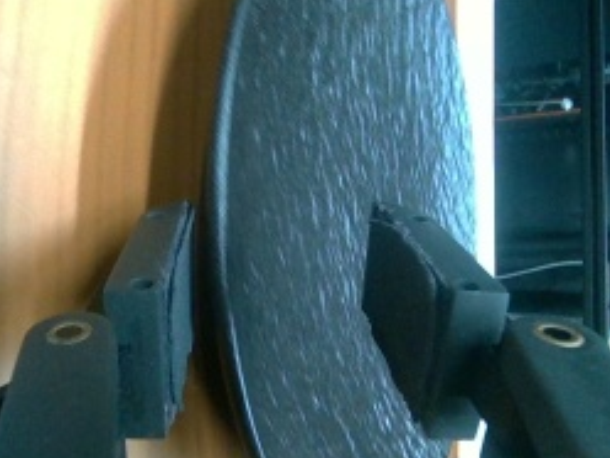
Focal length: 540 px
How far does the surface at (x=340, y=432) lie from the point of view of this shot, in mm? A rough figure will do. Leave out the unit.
154

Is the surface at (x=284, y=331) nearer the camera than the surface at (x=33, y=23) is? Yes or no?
no

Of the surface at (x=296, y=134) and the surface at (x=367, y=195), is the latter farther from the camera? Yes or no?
yes

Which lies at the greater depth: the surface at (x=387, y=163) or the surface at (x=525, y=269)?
surface at (x=525, y=269)

